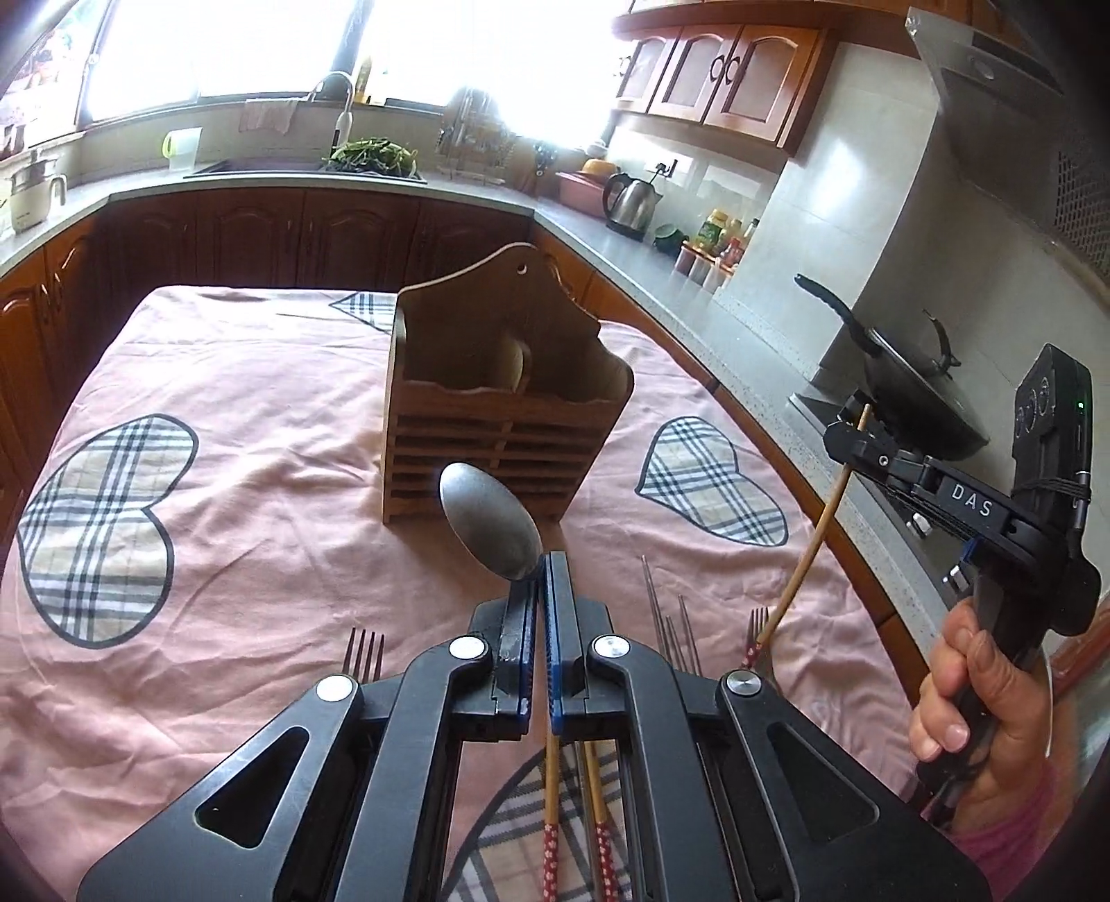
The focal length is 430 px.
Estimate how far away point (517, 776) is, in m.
0.182
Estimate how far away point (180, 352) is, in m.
0.322
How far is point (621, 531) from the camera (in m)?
0.350
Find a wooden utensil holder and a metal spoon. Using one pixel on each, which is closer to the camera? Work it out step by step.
Wooden utensil holder: pixel (503, 415), depth ≈ 24.7 cm
Metal spoon: pixel (488, 520), depth ≈ 10.6 cm
Compare the depths: 10.6 < 24.7
Answer: metal spoon
